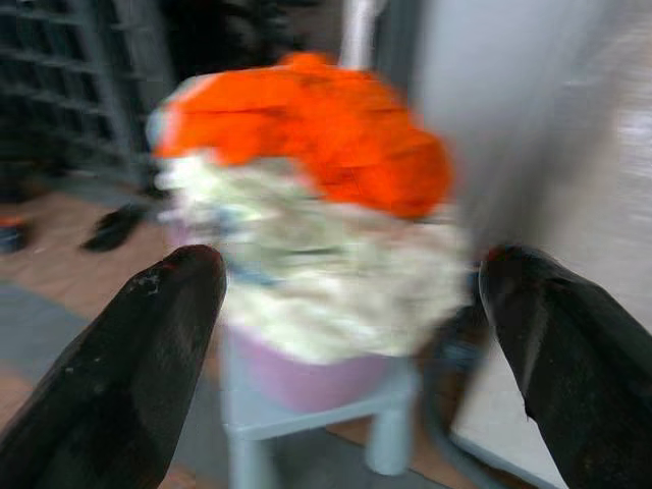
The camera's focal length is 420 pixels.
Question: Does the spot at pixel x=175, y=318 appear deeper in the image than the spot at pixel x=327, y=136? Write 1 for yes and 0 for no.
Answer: 0

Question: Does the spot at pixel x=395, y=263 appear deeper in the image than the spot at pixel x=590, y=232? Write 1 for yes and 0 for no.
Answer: 0

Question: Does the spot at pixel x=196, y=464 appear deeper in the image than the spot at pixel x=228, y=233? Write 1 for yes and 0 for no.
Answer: 1

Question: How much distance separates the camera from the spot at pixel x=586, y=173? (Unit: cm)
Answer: 42 cm.

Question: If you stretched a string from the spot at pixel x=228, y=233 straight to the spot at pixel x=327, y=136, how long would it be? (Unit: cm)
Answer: 13 cm.

